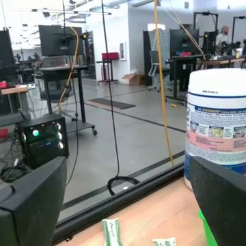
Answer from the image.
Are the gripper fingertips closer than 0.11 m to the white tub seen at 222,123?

no

